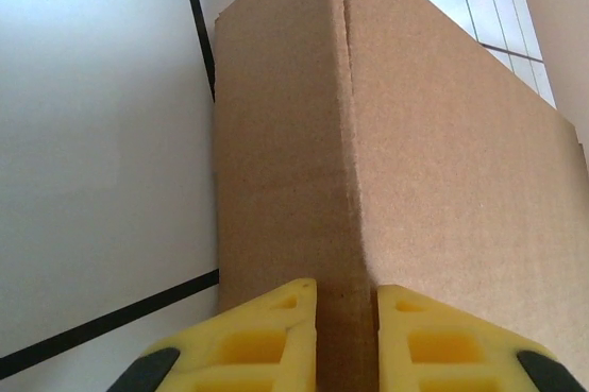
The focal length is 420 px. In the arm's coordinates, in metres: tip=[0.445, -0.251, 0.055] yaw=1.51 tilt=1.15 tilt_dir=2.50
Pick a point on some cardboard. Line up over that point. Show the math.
Cardboard: at (386, 155)
Where the gripper would land: (219, 311)
Offset right in the picture: about 0.004 m
Offset up in the picture: about 0.035 m
Picture right, in the arm's axes = (cos(yaw), sin(yaw)) = (cos(1.51), sin(1.51)) = (0.061, 0.998)
Picture up, in the arm's axes = (-sin(yaw), cos(yaw)) = (-0.998, 0.061)
Move = offset right * picture right + offset up * picture up = 0.004 * (0.061, 0.998) + 0.035 * (-0.998, 0.061) = (-0.035, 0.006) m
Goal = tip + move = (0.445, -0.251) + (-0.035, 0.006) = (0.410, -0.245) m
Distance to move = sqrt((-0.035)^2 + 0.006^2) = 0.036 m
Lined up to begin with (within 0.02 m)? 0.036 >= 0.02, so no
